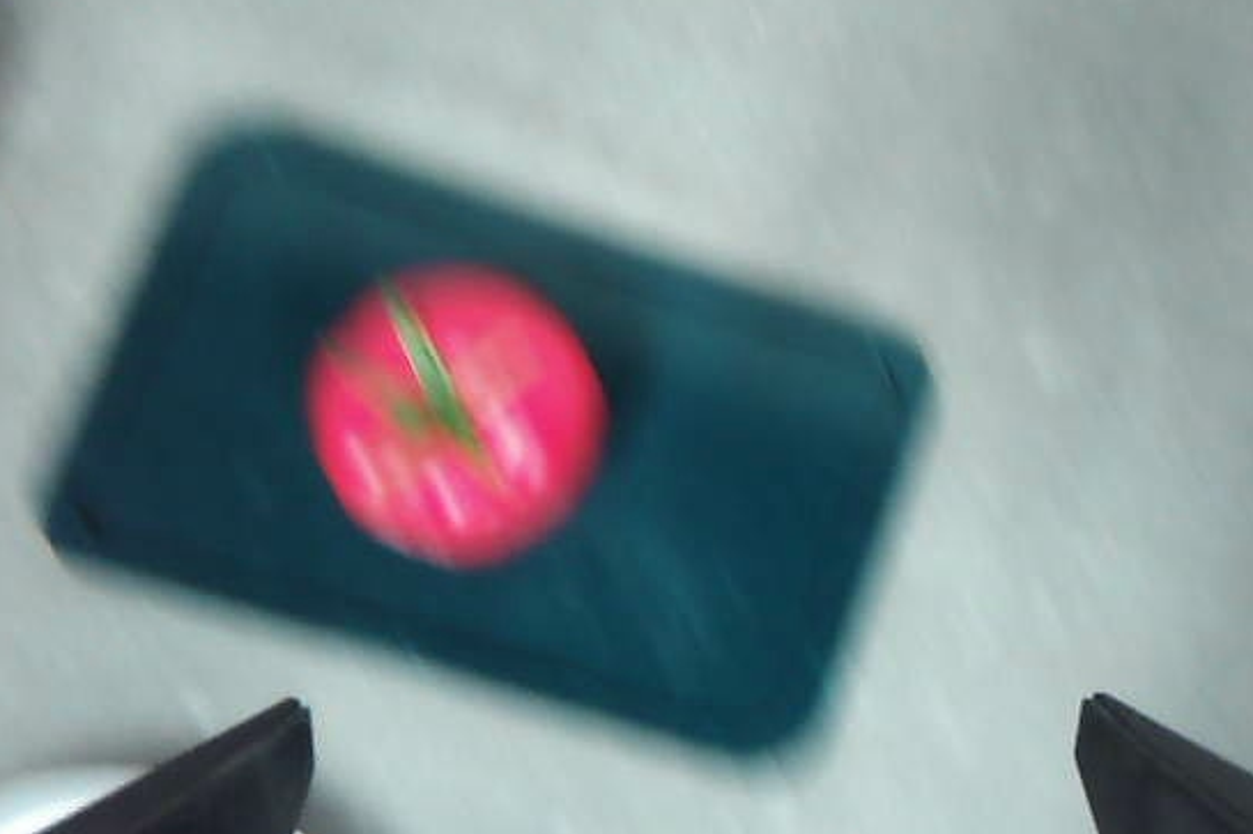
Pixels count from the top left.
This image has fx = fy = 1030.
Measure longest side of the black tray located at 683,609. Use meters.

Probably 0.252 m.

